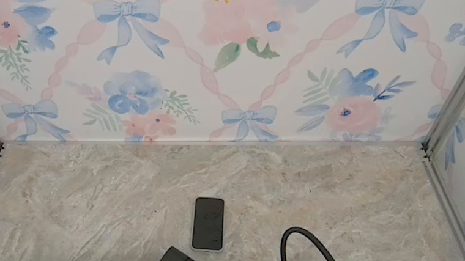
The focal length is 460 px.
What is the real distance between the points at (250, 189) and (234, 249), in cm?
18.8
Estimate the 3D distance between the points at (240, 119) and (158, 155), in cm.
23.8
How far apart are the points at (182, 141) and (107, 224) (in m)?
0.33
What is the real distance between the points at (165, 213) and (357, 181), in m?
0.50
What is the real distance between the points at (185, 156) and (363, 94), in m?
0.48
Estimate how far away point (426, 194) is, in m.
1.14
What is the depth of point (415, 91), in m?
1.14
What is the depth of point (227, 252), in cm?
102.8
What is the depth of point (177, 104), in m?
1.18
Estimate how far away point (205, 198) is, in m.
1.12
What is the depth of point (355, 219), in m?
1.09
